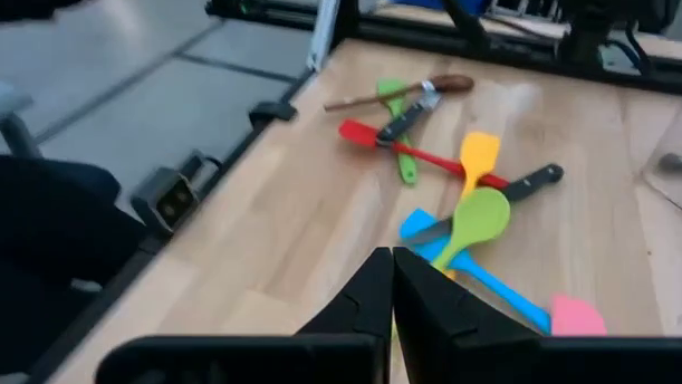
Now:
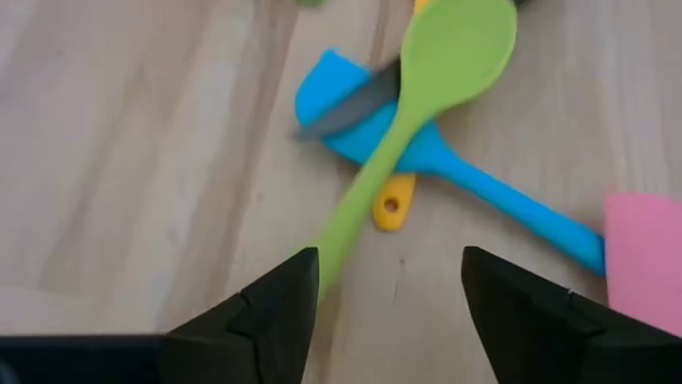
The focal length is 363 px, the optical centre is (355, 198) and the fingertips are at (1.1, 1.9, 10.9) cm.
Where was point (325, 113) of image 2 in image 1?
[415, 235]
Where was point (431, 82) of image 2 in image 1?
[468, 230]
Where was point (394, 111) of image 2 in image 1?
[448, 239]
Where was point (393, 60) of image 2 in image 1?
[449, 217]
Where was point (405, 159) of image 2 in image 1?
[453, 262]
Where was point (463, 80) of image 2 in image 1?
[483, 231]
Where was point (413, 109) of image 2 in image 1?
[458, 241]
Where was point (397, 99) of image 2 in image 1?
[450, 235]
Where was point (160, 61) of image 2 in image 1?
[330, 201]
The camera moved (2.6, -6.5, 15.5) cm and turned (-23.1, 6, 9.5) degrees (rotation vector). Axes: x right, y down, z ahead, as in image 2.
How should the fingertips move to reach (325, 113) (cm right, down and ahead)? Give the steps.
Match in image 1: (415, 235)
Lens distortion: small
Without the rotation = (415, 235) rotated by (23.1, -6, -9.5) degrees = (371, 78)
Shift in x = 371 - 325 = 46 px
Pixels from centre = 371 - 355 = 16 px
Depth = (focal length * move right - pixels from centre * move ahead) / shift = (363 * 2.6 - 16 * 15.5) / 46 = (943.8 - 248) / 46 = 695.8 / 46 = 15.1 cm
Right of the camera = (x - centre x) * depth / focal length = (325 - 355) * 15.1 / 363 = -1.2 cm
Down from the camera = (y - centre y) * depth / focal length = (113 - 198) * 15.1 / 363 = -3.5 cm
Offset = (right, down, depth) - fingertips = (-1.2, -3.5, 15.1) - (1.1, 1.9, 10.9) = (-2.3, -5.4, 4.2) cm
Is that point where the fingertips would close? no
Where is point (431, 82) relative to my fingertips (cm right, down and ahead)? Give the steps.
Match in image 1: (468, 230)
Lens distortion: small
Without the rotation = (468, 230) rotated by (23.1, -6, -9.5) degrees = (424, 64)
Shift in y = 64 - 82 = -18 px
Pixels from centre = 64 - 198 = -134 px
Depth = (focal length * move down - pixels from centre * move ahead) / shift = (363 * (-6.5) - (-134) * 15.5) / (-18) = (-2359.5 - (-2077)) / (-18) = -282.5 / (-18) = 15.7 cm
Right of the camera = (x - centre x) * depth / focal length = (431 - 355) * 15.7 / 363 = 3.3 cm
Down from the camera = (y - centre y) * depth / focal length = (82 - 198) * 15.7 / 363 = -5.0 cm
Offset = (right, down, depth) - fingertips = (3.3, -5.0, 15.7) - (1.1, 1.9, 10.9) = (2.2, -6.9, 4.8) cm
Is that point where the fingertips would close? no
